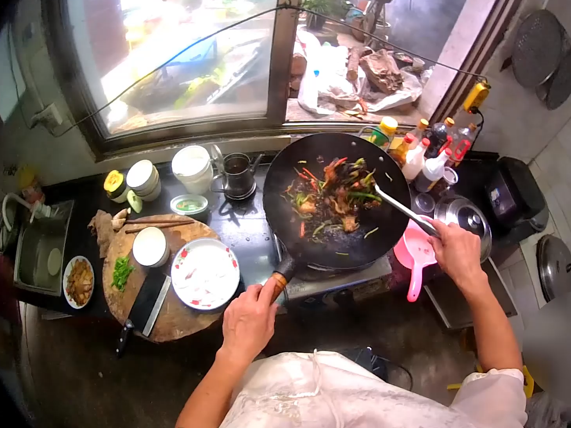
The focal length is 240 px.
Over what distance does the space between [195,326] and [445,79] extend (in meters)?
1.222

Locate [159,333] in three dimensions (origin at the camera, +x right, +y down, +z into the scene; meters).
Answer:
(-0.329, 0.297, 0.492)

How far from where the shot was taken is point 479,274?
284 millimetres

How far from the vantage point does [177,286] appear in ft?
1.769

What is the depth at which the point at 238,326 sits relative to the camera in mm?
335

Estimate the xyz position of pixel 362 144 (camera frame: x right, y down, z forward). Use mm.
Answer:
(205, -189, 611)

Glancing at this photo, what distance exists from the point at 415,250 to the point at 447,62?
2.485ft

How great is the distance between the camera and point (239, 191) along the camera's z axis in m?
0.756

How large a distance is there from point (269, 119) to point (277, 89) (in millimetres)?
111

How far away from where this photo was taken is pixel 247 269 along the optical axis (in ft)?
2.220

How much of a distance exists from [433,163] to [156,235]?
0.899 metres

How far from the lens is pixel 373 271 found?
567mm

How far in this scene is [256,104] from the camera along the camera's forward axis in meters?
0.740

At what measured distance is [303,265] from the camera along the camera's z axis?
1.803 feet

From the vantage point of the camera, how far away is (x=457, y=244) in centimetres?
31.4

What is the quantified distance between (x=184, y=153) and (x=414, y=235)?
0.820 metres

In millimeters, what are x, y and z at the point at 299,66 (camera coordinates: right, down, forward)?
(36, -582, 825)
